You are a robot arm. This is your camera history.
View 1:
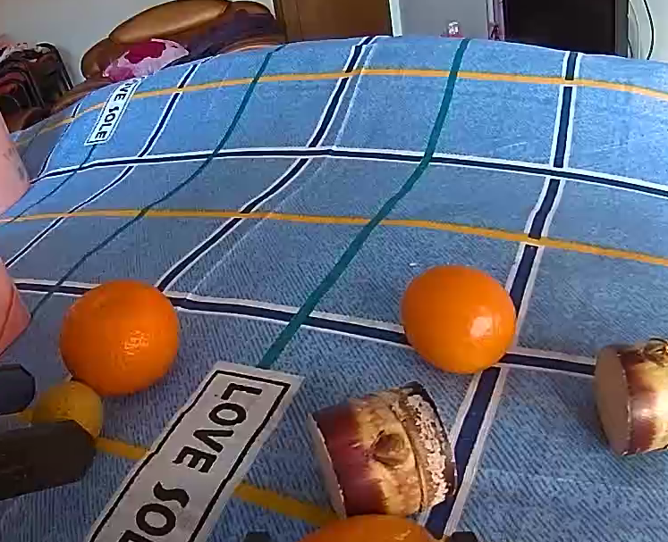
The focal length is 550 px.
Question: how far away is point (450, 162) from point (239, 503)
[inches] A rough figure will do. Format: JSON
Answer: {"estimate_in": 9}

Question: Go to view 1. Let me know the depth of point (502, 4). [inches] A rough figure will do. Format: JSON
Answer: {"estimate_in": 76}

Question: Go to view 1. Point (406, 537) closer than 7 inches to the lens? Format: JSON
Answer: {"estimate": true}

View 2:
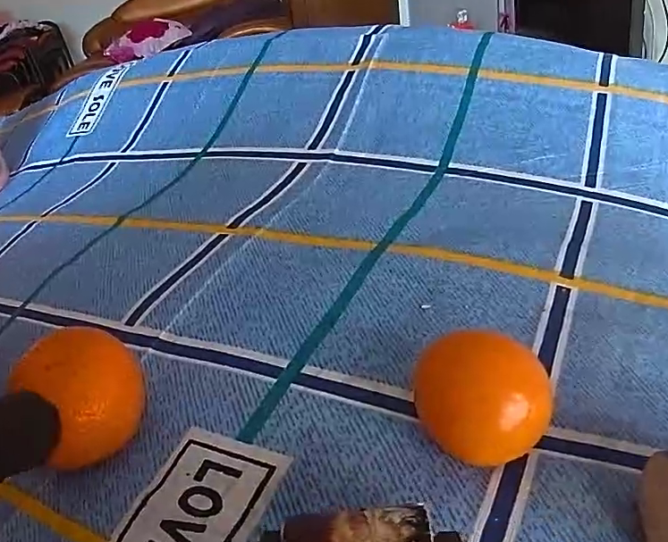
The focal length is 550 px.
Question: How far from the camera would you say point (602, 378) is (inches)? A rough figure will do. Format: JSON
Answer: {"estimate_in": 6}

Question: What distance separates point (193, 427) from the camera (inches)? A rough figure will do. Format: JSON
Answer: {"estimate_in": 6}

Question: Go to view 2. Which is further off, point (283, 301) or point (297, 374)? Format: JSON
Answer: {"estimate": "point (283, 301)"}

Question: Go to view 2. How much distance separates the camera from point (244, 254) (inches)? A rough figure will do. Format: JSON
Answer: {"estimate_in": 10}

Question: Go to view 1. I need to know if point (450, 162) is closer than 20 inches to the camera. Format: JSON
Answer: {"estimate": true}

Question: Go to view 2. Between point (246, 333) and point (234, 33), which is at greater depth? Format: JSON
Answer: {"estimate": "point (234, 33)"}

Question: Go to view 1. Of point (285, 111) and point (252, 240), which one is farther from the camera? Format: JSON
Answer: {"estimate": "point (285, 111)"}

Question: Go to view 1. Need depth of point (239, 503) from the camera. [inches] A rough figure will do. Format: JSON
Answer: {"estimate_in": 6}

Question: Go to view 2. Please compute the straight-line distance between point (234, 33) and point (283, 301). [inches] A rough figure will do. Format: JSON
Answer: {"estimate_in": 131}

